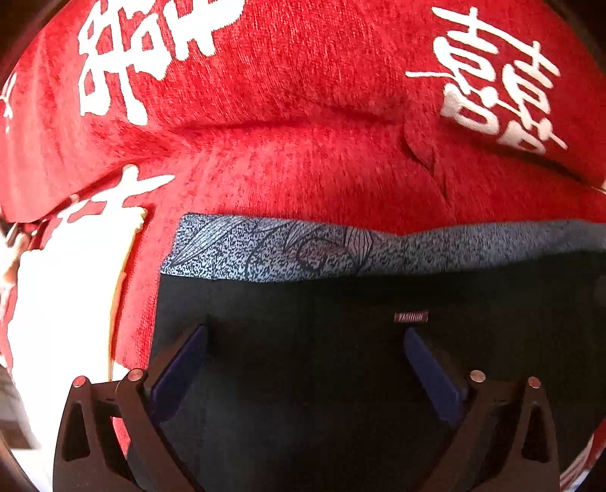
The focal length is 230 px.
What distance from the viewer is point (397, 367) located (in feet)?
0.316

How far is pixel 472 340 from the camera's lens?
0.096 meters

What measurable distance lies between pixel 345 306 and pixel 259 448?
0.276 feet

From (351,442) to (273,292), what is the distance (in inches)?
3.37

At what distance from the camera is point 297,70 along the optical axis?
11.2 cm

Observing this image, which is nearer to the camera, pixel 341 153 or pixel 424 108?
pixel 424 108

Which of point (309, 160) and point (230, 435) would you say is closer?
point (230, 435)

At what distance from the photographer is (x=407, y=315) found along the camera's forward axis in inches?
4.11

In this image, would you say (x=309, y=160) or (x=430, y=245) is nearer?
(x=430, y=245)

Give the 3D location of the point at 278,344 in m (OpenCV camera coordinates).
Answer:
(-0.012, 0.040, 0.101)

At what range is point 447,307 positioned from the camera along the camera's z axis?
105mm

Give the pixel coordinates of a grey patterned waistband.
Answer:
(303, 252)

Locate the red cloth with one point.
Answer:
(303, 114)

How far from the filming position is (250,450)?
3.26 inches

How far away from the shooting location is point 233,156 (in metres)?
0.188

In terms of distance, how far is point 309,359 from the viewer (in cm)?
9.8

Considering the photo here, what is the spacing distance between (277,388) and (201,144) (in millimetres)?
206

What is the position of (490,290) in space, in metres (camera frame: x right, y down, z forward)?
(0.108, 0.019, 0.103)

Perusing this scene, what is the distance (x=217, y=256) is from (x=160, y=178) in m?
0.148
